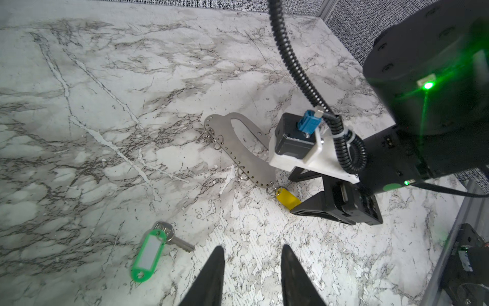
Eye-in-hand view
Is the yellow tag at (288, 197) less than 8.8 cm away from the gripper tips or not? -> No
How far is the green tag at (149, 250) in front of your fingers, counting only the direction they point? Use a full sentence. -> The axial distance from the jaws to the green tag at (149, 250) is 6.7 cm.
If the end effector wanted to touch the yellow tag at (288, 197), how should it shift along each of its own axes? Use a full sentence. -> Move the gripper 5.9 cm right, 8.2 cm down and 14.8 cm forward.
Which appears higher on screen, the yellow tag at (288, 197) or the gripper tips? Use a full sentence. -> In the photo, the yellow tag at (288, 197) appears higher than the gripper tips.
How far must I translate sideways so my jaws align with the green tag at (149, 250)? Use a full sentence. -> The lateral move that lines the hand up with the green tag at (149, 250) is 11.2 cm left.
